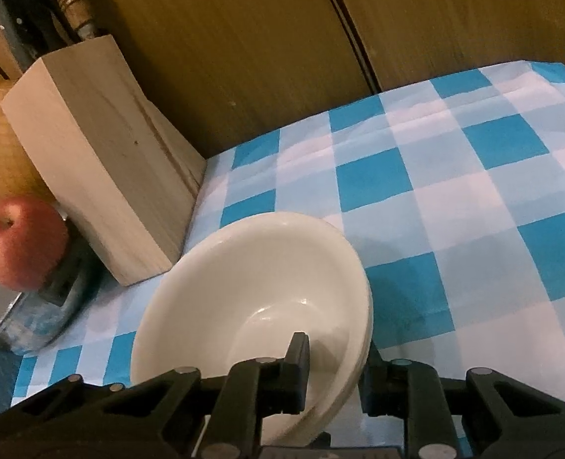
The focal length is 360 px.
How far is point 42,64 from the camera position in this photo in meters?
0.223

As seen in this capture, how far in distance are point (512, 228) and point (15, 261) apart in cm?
35.7

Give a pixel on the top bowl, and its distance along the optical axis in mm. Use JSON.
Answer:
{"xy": [247, 291], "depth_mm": 177}

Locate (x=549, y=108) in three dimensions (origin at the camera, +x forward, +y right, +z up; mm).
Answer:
(244, 222, 110)

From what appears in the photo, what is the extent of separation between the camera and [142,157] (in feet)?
1.054

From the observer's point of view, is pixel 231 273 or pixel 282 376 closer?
pixel 282 376

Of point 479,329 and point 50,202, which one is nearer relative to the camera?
point 479,329

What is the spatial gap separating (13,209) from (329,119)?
0.312 metres

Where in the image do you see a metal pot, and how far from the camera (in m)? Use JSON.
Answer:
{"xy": [24, 321], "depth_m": 0.304}

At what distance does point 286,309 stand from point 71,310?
296 mm

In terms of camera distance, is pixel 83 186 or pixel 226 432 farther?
pixel 83 186

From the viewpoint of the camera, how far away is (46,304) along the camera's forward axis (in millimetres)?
314

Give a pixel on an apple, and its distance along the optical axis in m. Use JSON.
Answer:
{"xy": [22, 244], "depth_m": 0.240}

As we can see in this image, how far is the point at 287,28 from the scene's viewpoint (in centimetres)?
32.8

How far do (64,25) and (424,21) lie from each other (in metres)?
0.353

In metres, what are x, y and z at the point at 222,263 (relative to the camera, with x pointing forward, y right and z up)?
(0.173, -0.028, -0.016)

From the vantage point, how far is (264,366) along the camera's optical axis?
0.320 ft

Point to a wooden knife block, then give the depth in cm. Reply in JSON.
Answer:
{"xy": [103, 162], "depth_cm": 27.1}

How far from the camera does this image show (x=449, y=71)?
0.338 metres

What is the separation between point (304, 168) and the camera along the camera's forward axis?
33.1cm

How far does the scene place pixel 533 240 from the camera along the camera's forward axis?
184mm
